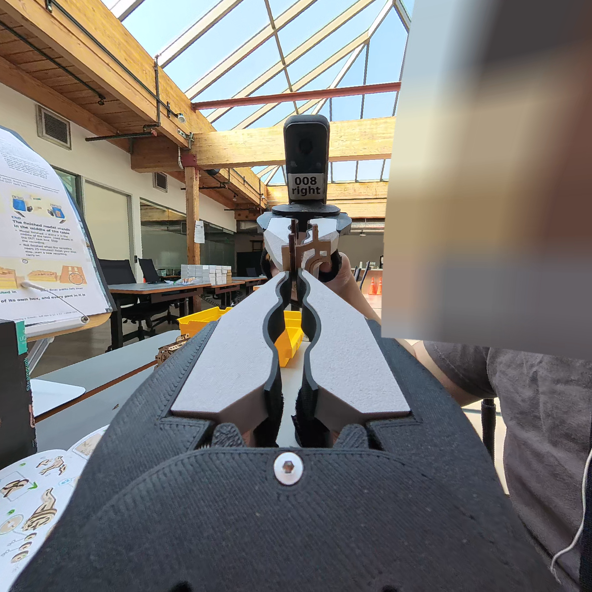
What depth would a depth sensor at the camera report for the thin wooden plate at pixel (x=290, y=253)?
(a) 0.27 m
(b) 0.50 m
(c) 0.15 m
(c) 0.15 m

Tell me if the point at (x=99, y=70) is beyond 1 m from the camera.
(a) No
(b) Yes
(b) Yes

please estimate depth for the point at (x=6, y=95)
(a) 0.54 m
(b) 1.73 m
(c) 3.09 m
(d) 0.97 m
(c) 3.09 m

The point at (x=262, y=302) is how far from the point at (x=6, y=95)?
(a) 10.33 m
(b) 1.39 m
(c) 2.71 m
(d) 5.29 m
(d) 5.29 m

